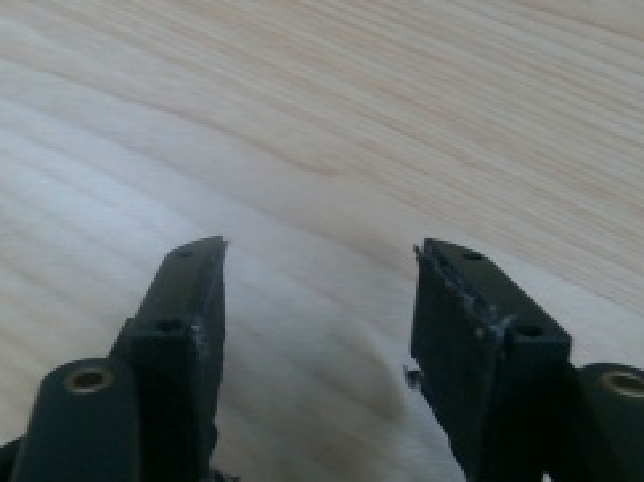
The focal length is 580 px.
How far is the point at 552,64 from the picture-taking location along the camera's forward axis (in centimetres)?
16.6

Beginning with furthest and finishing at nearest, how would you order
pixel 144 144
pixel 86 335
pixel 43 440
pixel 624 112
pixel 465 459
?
pixel 624 112, pixel 144 144, pixel 86 335, pixel 465 459, pixel 43 440

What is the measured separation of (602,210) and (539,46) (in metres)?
0.05

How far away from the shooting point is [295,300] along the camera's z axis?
0.12m

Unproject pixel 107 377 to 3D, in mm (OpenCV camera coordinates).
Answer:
(-26, 17, 67)

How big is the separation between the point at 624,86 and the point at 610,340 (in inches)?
2.98

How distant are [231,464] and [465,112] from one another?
4.07 inches

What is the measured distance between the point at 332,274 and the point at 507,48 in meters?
0.09

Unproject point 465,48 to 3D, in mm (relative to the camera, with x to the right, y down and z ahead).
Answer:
(38, -52, 163)

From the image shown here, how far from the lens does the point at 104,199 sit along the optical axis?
0.406 ft

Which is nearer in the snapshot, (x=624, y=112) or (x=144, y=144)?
(x=144, y=144)

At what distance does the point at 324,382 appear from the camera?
115 mm

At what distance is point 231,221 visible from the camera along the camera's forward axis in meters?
0.13

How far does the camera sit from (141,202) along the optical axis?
125 mm

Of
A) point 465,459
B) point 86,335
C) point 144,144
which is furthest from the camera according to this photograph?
point 144,144

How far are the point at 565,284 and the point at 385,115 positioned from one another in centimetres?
5.8

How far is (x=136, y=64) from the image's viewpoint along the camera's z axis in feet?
0.46

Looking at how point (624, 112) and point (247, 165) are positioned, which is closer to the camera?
point (247, 165)

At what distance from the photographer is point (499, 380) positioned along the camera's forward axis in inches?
2.90

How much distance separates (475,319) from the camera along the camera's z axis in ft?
0.26

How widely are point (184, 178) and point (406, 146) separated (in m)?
0.06

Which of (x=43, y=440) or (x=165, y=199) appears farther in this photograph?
(x=165, y=199)

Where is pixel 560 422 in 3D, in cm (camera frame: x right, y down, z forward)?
(2.9, 2.2, 7.3)
